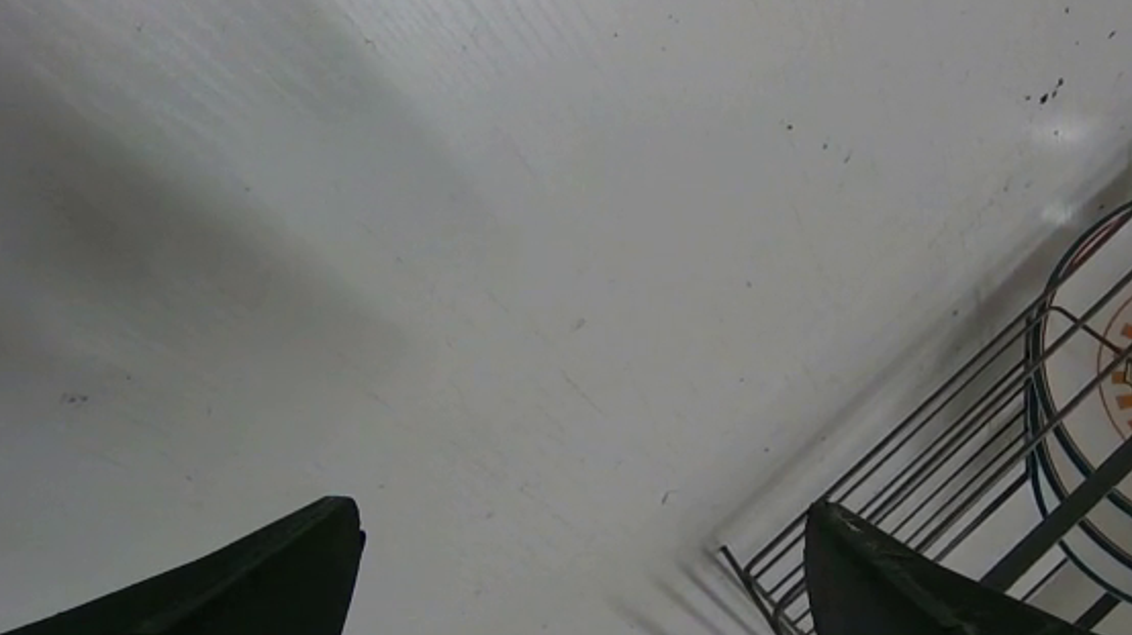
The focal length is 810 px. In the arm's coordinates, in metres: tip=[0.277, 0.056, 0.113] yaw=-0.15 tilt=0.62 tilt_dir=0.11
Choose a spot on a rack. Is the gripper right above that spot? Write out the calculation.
Rack: at (945, 476)
Where the gripper would land: (364, 273)
Gap right in the picture ~ 0.345 m
Gap up in the picture ~ -0.270 m
Picture right, in the arm's axes = (cos(yaw), sin(yaw)) = (cos(-0.15), sin(-0.15)) = (0.989, -0.149)
Picture up, in the arm's axes = (-sin(yaw), cos(yaw)) = (0.149, 0.989)
Move = gap right * picture right + gap up * picture up = 0.345 * (0.989, -0.149) + (-0.270) * (0.149, 0.989) = (0.301, -0.318) m
Target = tip + move = (0.277, 0.056) + (0.301, -0.318) = (0.578, -0.262) m
Length of the move = sqrt(0.301**2 + (-0.318)**2) = 0.438 m
Lined up (within 0.02 m)? 0.438 >= 0.02, so no
